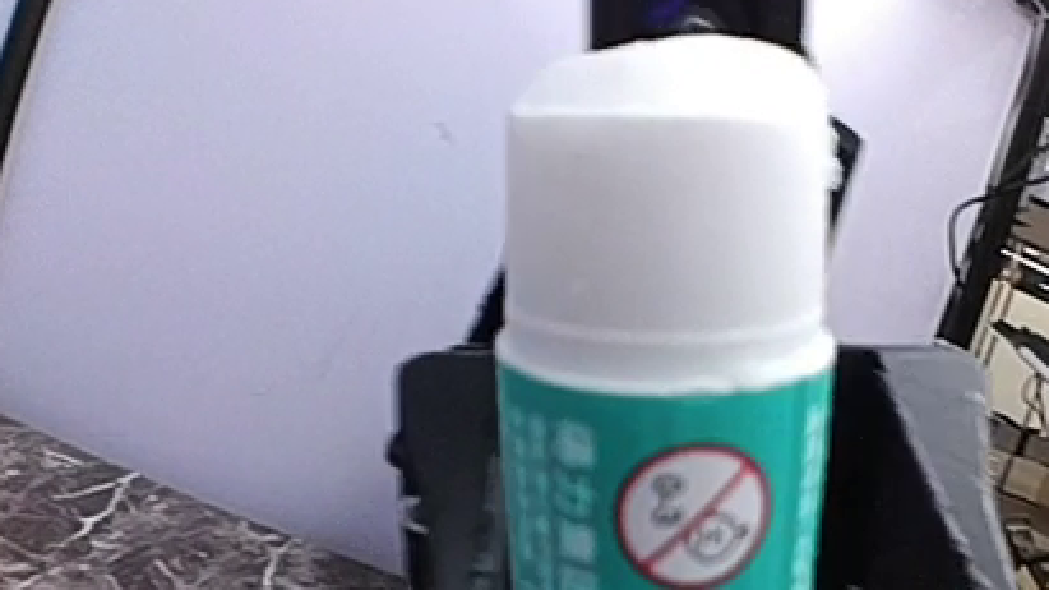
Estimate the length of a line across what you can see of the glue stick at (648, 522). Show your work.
Real size ≈ 2.3 cm
Edge pixels: (509, 522), (818, 522)
Size in pixels = 818 − 509 = 309 px
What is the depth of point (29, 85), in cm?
75.1
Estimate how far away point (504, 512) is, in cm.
11.0
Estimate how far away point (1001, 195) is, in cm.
76.6
